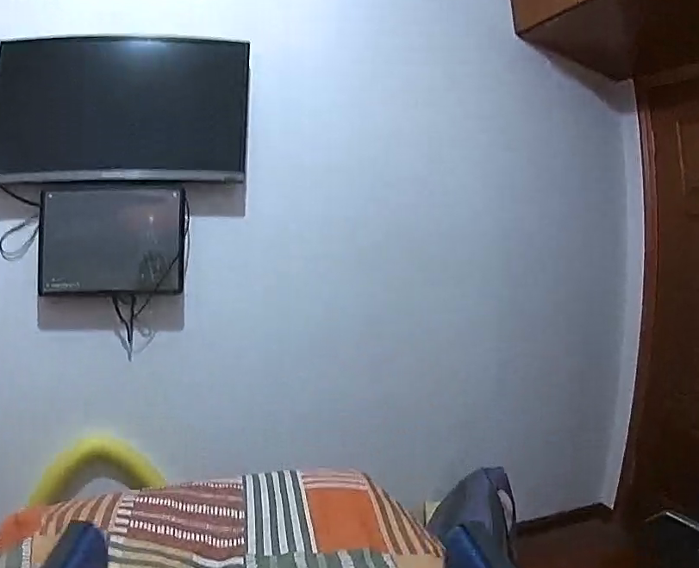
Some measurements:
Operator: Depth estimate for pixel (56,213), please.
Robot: about 1.2 meters
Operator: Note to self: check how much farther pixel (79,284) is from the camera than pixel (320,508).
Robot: about 0.4 meters
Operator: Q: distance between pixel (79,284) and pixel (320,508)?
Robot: about 0.9 meters
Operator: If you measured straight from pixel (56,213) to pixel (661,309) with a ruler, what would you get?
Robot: about 2.2 meters
